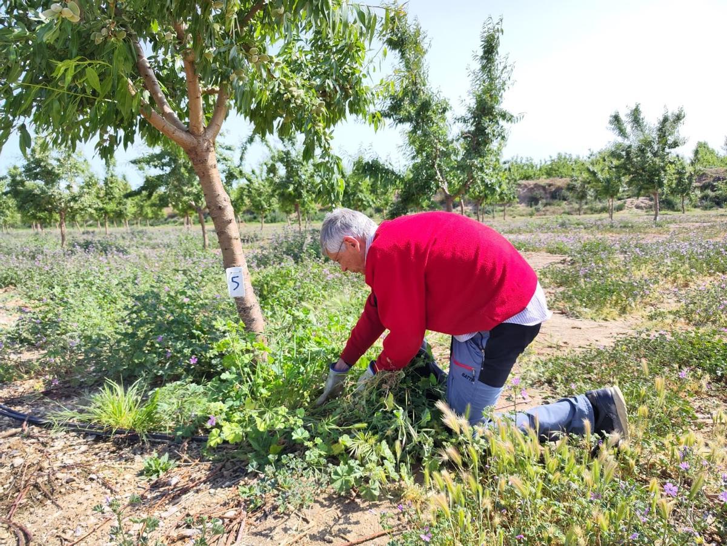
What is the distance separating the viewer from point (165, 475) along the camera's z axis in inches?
98.1

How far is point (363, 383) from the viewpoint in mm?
2660

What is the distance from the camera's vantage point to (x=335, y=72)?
3.33 meters

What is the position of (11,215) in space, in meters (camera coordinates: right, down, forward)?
(-32.13, -5.23, 39.03)

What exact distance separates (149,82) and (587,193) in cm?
3941

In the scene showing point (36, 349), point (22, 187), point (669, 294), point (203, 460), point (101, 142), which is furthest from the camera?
point (22, 187)

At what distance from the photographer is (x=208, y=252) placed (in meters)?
13.4

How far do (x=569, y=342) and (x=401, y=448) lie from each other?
9.51ft

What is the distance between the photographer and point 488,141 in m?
11.7

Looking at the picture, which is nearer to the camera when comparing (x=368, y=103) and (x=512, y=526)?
(x=512, y=526)

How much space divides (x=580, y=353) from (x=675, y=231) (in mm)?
14659

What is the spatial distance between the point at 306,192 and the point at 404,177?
7.35m

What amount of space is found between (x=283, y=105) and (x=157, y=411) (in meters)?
2.41

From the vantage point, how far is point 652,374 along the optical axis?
3.26 meters

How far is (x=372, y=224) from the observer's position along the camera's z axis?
94.7 inches

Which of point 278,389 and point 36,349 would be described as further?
point 36,349

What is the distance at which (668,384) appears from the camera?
3150mm

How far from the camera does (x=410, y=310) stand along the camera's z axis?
2240mm

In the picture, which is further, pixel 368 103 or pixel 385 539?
pixel 368 103

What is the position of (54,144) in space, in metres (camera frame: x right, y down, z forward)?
(-1.98, -0.82, 2.73)

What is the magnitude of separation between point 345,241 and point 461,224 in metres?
0.64

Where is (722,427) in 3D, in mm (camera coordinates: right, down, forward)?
(1904, 818, 2266)

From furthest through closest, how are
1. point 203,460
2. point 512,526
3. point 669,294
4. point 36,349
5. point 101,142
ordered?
point 669,294
point 36,349
point 101,142
point 203,460
point 512,526
